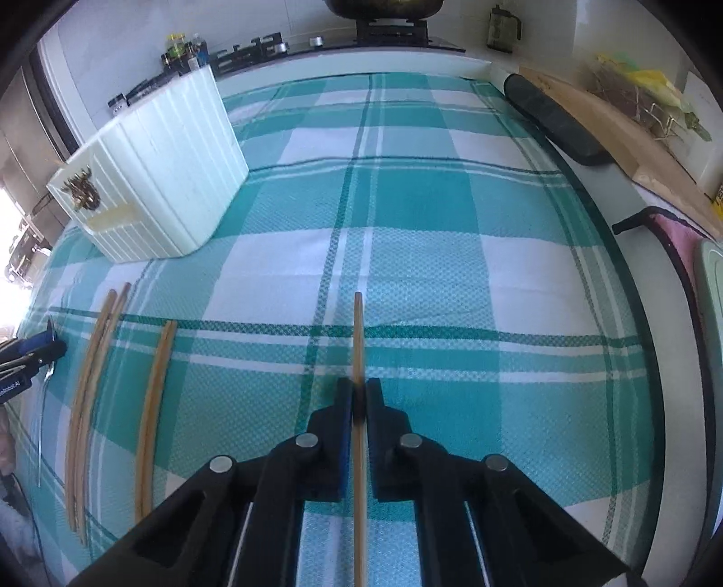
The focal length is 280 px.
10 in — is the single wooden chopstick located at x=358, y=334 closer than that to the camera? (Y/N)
Y

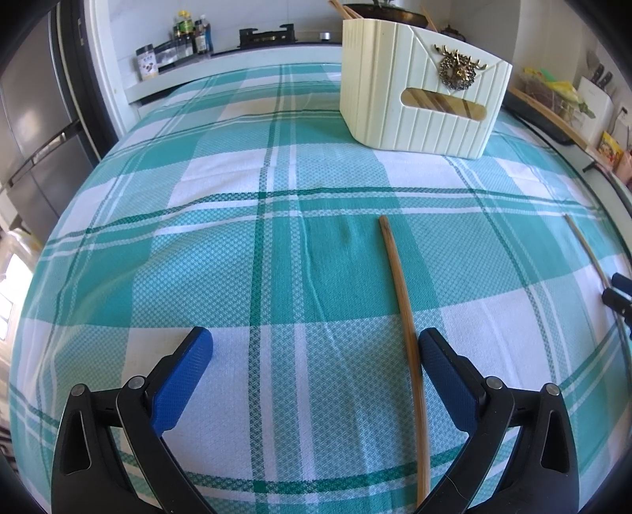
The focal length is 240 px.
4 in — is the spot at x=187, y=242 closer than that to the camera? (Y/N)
N

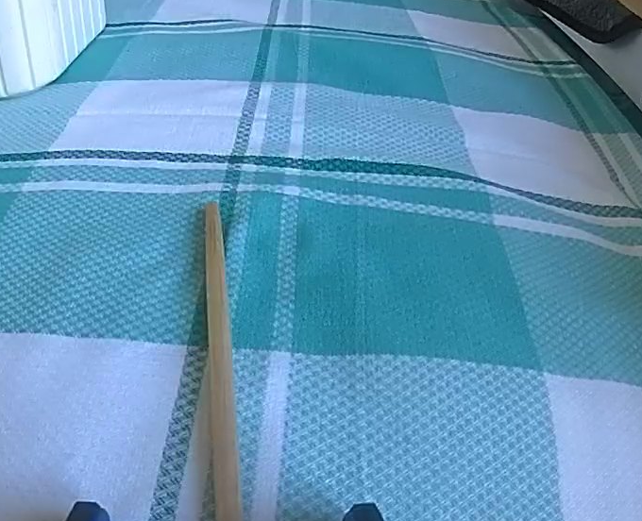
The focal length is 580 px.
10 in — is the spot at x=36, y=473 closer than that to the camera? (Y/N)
Y

